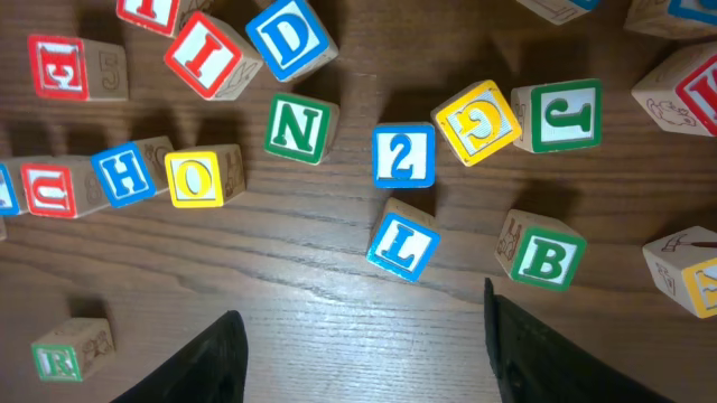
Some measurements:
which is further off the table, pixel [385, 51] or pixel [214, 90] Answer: Pixel [214, 90].
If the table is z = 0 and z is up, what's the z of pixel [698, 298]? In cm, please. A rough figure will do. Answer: 3 centimeters.
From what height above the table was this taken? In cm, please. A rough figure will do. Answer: 21 centimeters.
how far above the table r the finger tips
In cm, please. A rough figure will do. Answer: 12 centimeters.
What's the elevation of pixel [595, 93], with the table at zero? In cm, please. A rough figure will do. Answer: 3 centimeters.
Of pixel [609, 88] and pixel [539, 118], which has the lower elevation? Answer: Pixel [609, 88].
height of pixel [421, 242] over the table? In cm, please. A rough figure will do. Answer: 3 centimeters.
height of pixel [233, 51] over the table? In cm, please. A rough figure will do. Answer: 3 centimeters.
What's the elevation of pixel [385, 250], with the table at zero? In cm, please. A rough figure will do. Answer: 3 centimeters.
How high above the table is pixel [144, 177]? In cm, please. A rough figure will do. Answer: 3 centimeters.
